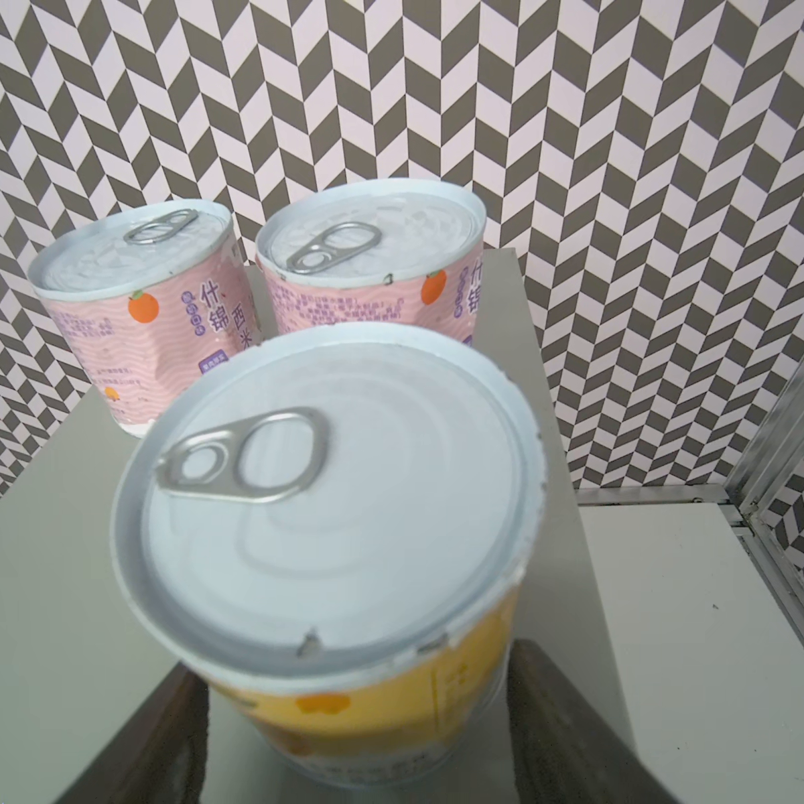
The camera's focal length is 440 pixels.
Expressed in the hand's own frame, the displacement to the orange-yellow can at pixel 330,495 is zero centimetres to the left, five centimetres up and zero centimetres back.
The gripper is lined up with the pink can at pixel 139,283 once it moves six centimetres to the left and six centimetres up.
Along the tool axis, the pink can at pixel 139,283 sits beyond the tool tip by nine centimetres.
